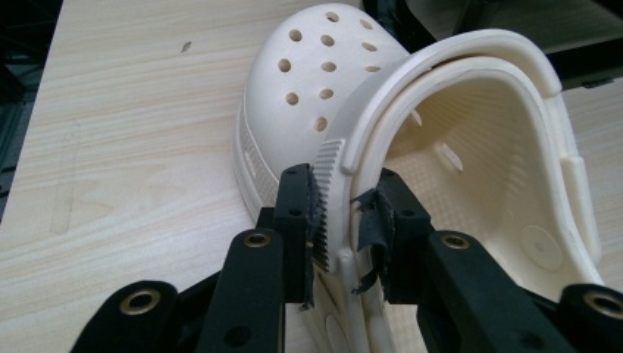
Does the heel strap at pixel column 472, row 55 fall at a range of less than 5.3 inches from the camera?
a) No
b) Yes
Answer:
b
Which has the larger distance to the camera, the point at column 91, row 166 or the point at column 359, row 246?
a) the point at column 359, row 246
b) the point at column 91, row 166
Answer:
b
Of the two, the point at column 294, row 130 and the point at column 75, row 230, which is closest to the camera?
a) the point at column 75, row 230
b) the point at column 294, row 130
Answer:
b
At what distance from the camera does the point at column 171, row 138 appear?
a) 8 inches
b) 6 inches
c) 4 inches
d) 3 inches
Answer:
a
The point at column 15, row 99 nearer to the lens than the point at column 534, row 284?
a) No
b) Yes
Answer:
a
